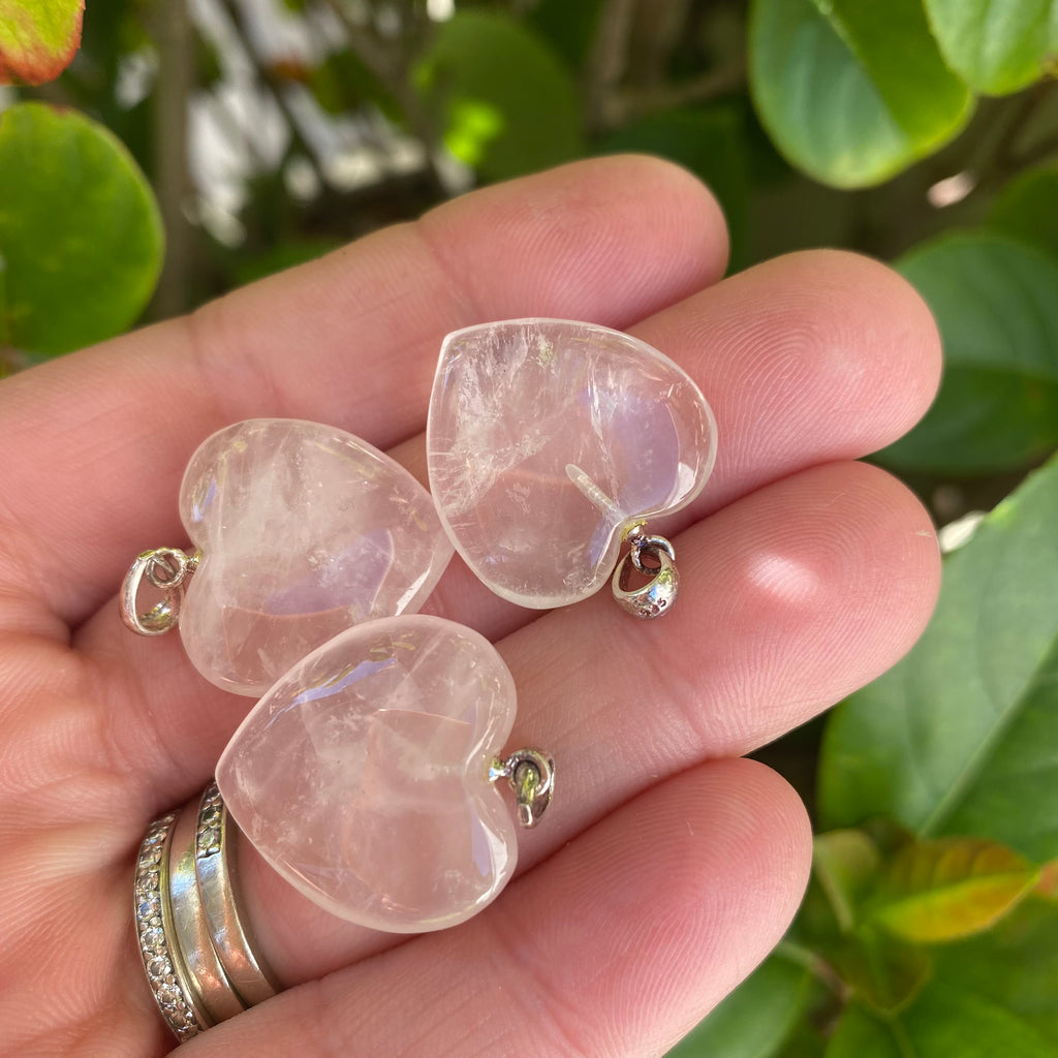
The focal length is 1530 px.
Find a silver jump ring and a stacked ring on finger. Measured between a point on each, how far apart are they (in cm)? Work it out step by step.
Silver jump ring: at (163, 580), depth ≈ 12.1 cm
Stacked ring on finger: at (195, 921), depth ≈ 11.1 cm
Gap across the image ≈ 2.5 cm
Depth gap = 12.1 - 11.1 = 1.0 cm
Total distance = √(gap across the image² + depth gap²) = √(2.5² + 1.0²) = 2.7 cm
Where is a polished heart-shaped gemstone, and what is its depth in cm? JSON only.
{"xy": [382, 774], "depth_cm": 10.9}
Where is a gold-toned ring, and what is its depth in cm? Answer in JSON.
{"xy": [163, 935], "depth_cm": 11.1}
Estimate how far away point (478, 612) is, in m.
0.12
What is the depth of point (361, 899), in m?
0.11
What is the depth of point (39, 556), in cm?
12.2
